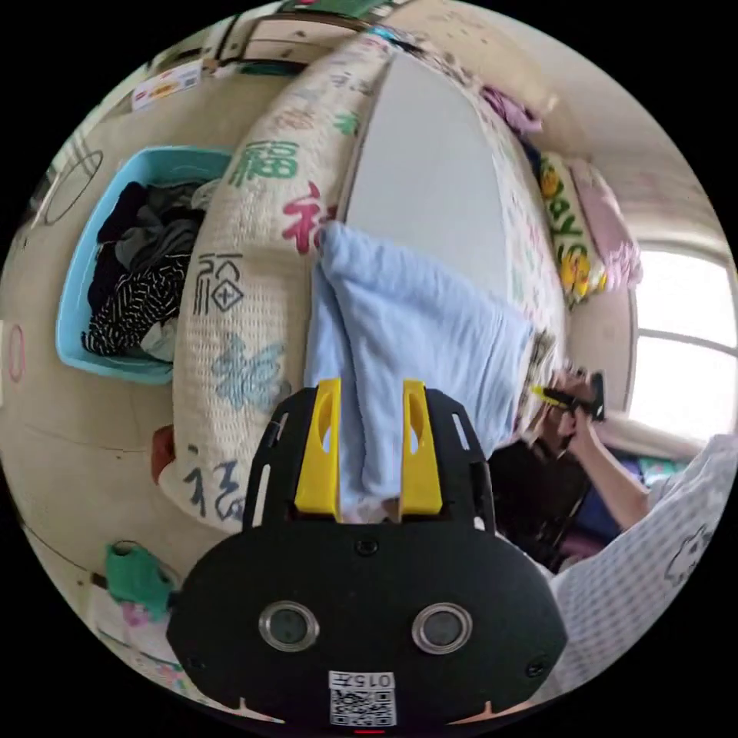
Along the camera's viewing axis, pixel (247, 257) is 8.3in out.
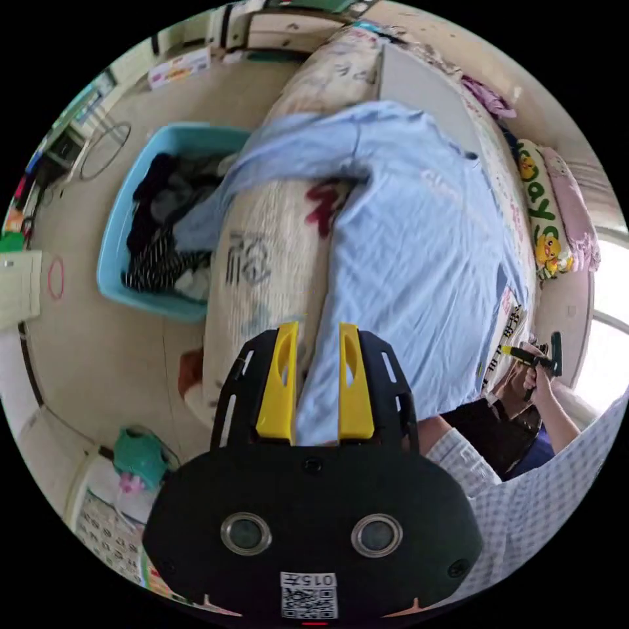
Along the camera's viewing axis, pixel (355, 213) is 9.2in out.
